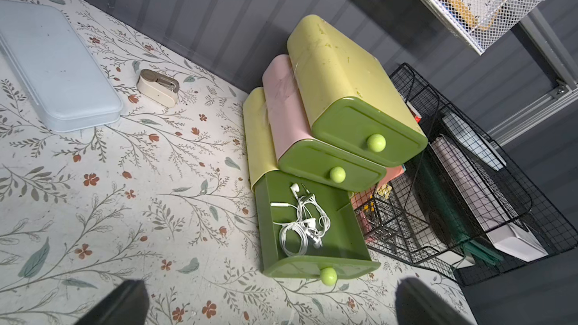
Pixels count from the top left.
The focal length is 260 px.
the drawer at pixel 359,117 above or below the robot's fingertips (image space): above
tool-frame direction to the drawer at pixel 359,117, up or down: down
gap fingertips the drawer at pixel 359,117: 10.9 in
